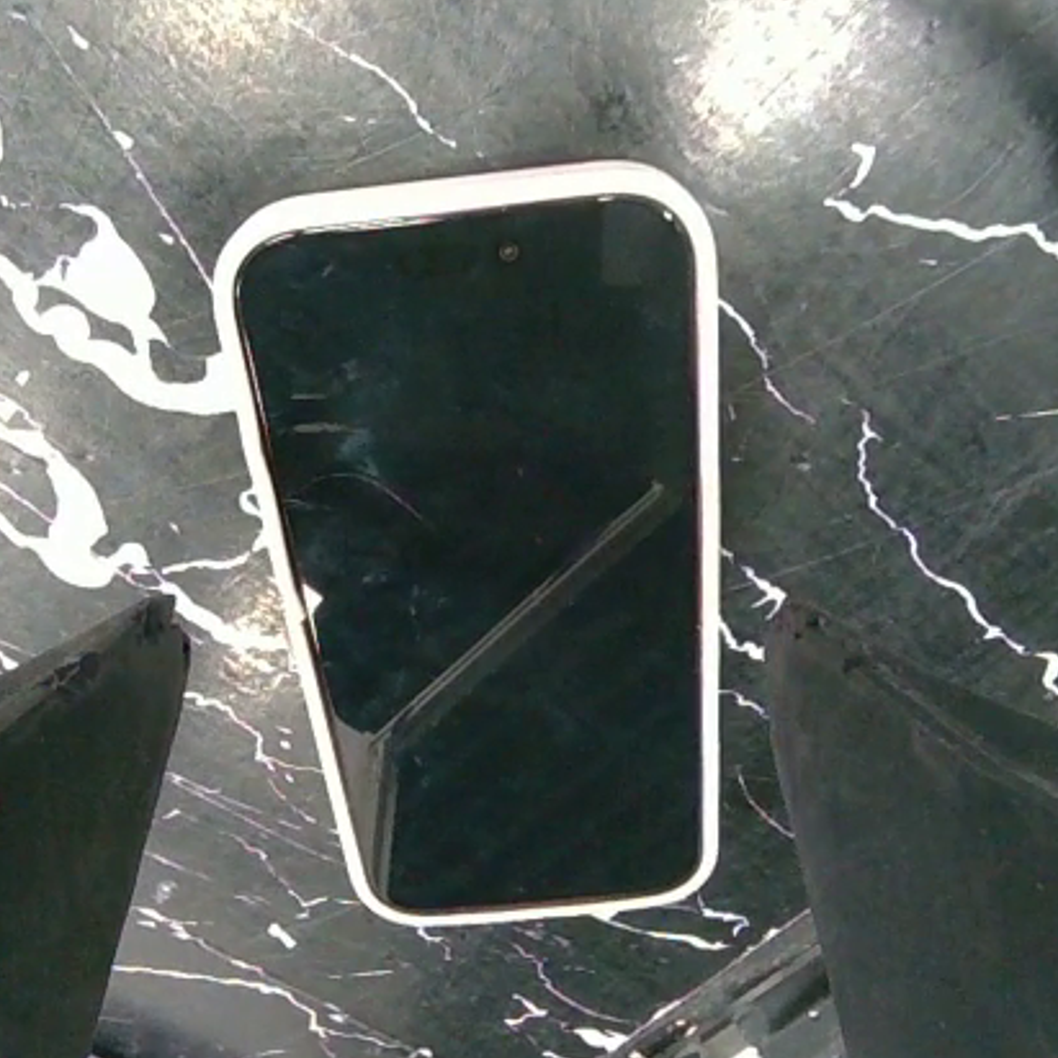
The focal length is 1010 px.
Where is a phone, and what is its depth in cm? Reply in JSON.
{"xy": [472, 356], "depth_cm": 15.5}
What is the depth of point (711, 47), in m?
0.15
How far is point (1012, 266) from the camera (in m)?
0.16
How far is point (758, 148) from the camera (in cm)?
15.3
